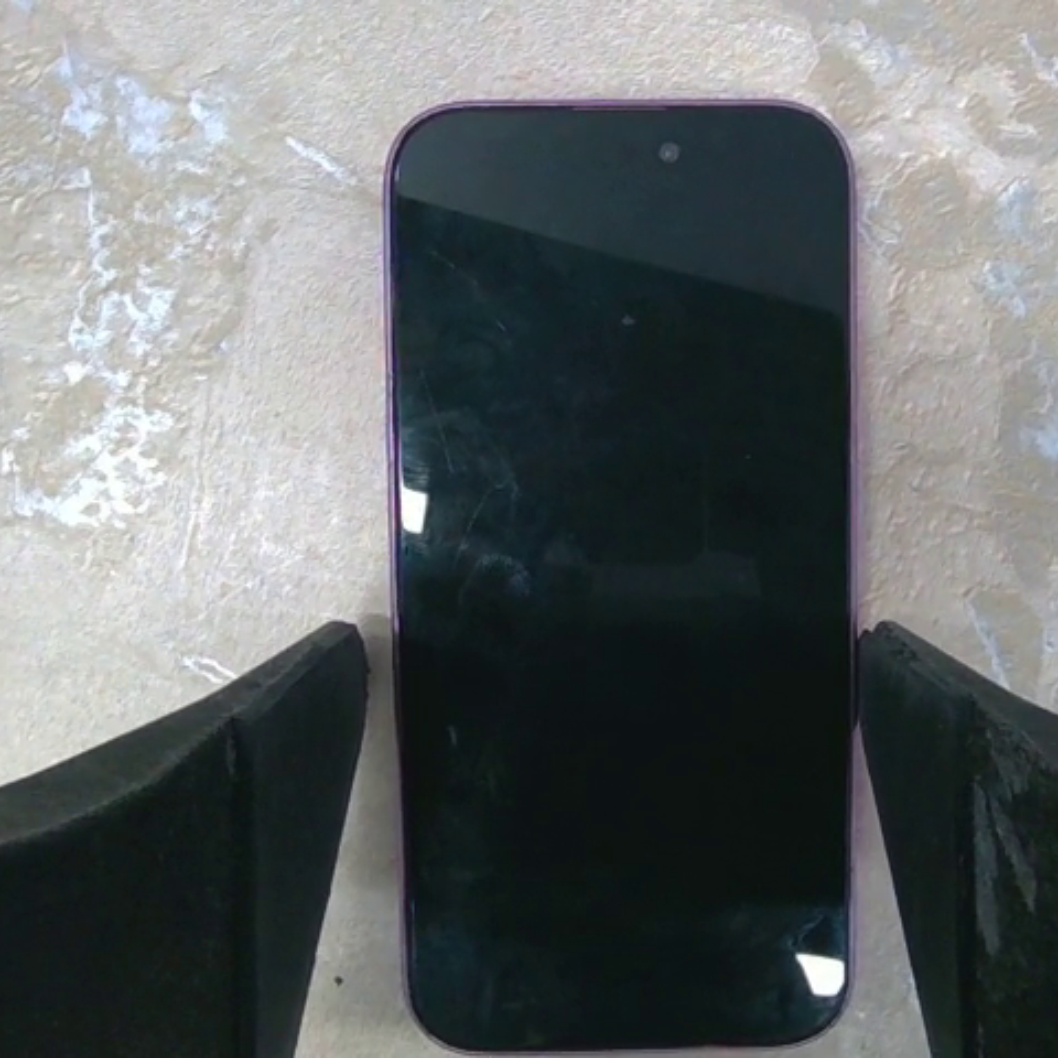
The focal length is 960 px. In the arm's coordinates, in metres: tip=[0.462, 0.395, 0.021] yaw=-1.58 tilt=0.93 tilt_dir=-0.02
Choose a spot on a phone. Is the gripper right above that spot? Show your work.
Phone: pixel (627, 468)
Going straight down, the gripper lands at: (611, 642)
Offset right in the picture ≈ 0.003 m
Offset up in the picture ≈ 0.027 m
Picture right, in the arm's axes = (cos(yaw), sin(yaw)) = (cos(-1.58), sin(-1.58)) = (-0.009, -1.000)
Picture up, in the arm's axes = (-sin(yaw), cos(yaw)) = (1.000, -0.009)
Move = offset right × picture right + offset up × picture up = 0.003 × (-0.009, -1.000) + 0.027 × (1.000, -0.009) = (0.027, -0.003) m
Goal = tip + move = (0.462, 0.395) + (0.027, -0.003) = (0.489, 0.392) m
Length of the move = √(0.027² + (-0.003)²) = 0.027 m
Lined up (within 0.02 m)? 0.027 ≥ 0.02, so no
